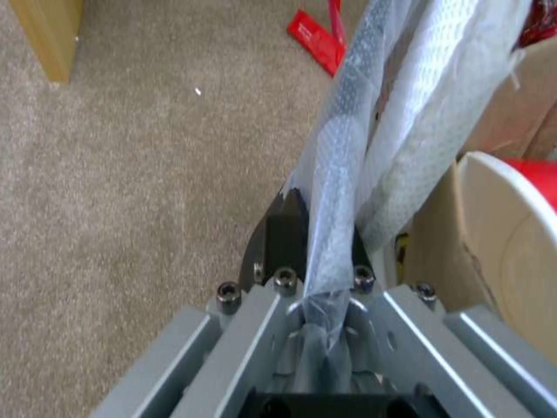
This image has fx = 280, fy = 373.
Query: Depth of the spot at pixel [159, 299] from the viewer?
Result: 0.340 m
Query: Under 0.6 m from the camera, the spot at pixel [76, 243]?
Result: Yes
